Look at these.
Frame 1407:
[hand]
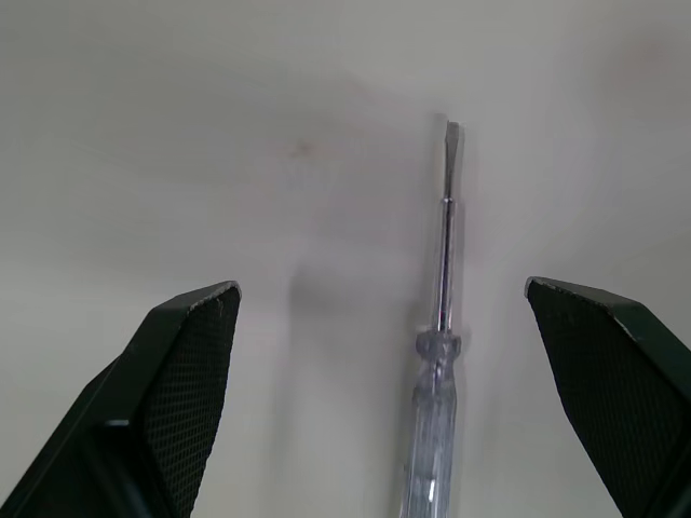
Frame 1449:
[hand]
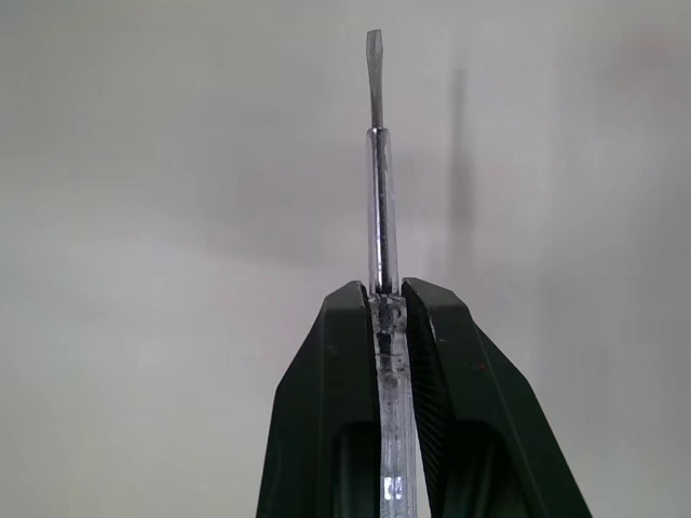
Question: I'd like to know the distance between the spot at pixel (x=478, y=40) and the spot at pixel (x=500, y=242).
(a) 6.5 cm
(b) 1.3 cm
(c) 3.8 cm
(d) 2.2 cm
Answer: (a) 6.5 cm

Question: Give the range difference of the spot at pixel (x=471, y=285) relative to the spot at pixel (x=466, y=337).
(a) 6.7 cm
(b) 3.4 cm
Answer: (a) 6.7 cm

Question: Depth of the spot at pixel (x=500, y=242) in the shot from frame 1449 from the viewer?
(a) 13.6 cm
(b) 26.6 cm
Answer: (a) 13.6 cm

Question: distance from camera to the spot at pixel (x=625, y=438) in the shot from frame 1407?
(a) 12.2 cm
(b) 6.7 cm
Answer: (b) 6.7 cm

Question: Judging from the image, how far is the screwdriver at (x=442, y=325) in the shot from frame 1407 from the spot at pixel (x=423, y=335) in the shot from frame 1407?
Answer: 0.6 cm.

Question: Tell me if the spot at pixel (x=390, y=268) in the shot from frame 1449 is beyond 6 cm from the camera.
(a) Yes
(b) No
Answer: (a) Yes

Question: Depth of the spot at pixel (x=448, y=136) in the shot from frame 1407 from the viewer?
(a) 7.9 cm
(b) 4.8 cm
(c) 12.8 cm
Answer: (c) 12.8 cm

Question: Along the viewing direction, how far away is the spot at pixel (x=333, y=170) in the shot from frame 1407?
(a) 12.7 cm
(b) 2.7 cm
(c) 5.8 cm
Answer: (a) 12.7 cm

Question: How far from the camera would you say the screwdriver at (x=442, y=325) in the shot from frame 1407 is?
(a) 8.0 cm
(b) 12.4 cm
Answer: (b) 12.4 cm

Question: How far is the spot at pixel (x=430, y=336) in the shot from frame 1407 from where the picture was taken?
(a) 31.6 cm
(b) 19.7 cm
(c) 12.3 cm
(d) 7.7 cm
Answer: (c) 12.3 cm

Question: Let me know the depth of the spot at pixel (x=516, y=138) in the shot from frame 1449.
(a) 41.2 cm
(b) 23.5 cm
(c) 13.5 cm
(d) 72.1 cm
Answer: (c) 13.5 cm

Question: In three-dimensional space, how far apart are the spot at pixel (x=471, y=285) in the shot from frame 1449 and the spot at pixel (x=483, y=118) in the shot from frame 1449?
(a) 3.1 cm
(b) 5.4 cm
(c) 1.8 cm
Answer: (b) 5.4 cm

